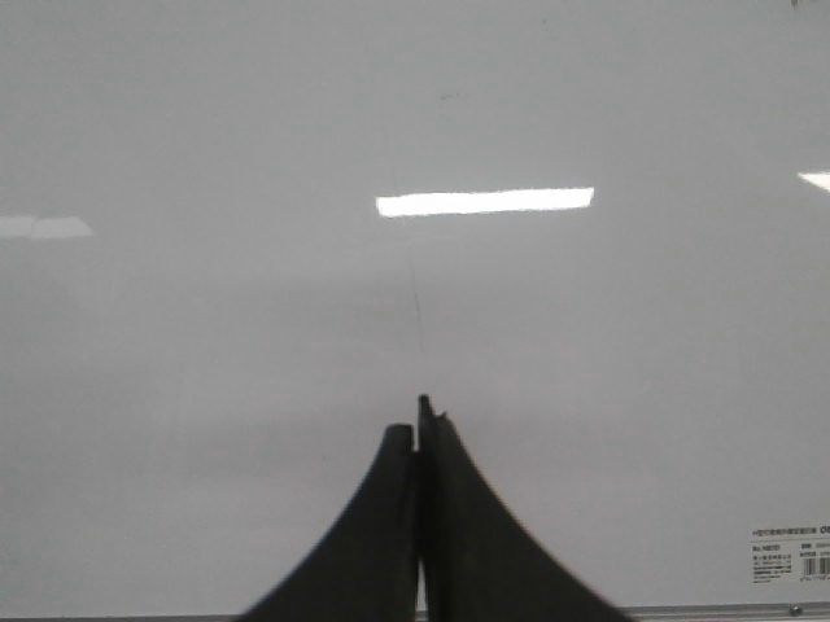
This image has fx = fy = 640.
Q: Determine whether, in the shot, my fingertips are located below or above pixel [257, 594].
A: Above.
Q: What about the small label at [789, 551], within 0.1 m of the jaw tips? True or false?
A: False.
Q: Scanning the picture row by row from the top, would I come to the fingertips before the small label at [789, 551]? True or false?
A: True.
